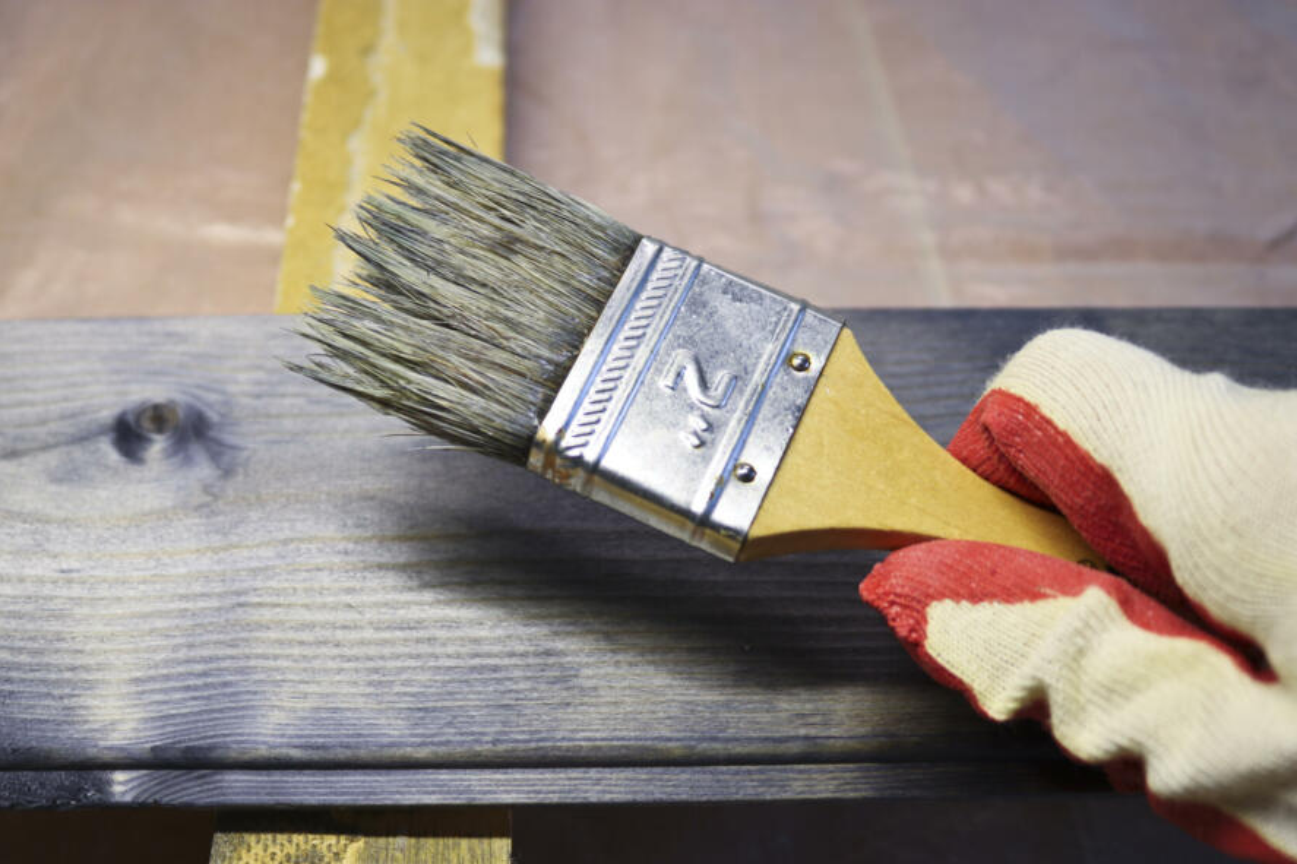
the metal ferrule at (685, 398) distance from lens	0.308 meters
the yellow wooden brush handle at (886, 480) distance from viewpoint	0.311 meters
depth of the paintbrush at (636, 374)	0.310 meters
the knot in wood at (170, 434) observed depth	0.358 meters
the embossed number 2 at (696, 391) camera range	0.309 meters
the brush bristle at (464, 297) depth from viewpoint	0.315 meters
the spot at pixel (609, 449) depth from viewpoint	0.304 meters
